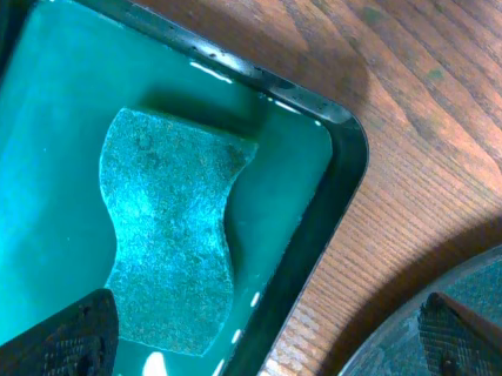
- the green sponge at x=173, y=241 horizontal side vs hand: Left
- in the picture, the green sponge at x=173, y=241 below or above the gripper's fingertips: Above
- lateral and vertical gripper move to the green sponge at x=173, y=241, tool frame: 5 cm to the left, 4 cm down
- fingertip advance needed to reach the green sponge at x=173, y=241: 8 cm
